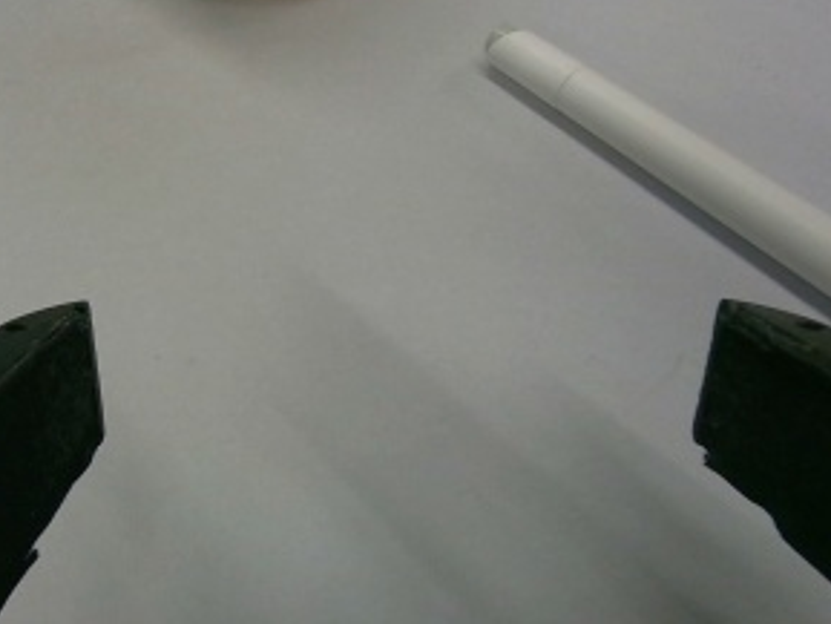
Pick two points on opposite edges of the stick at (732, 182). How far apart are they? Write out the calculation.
Actual size ≈ 1.3 cm
Endpoints: (712, 215), (745, 164)
Size in the image = √((745 - 712)² + (215 - 164)²) = 61 px
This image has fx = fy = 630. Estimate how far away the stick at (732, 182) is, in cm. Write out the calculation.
Depth = focal length × actual size / size in the image = 630 × 1.3 / 61 = 13.4 cm
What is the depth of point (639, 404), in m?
0.125
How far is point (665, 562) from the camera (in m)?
0.111
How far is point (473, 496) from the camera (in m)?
0.122
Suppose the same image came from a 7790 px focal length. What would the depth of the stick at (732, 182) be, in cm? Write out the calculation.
Depth = focal length × actual size / size in the image = 7790 × 1.3 / 61 = 166.0 cm
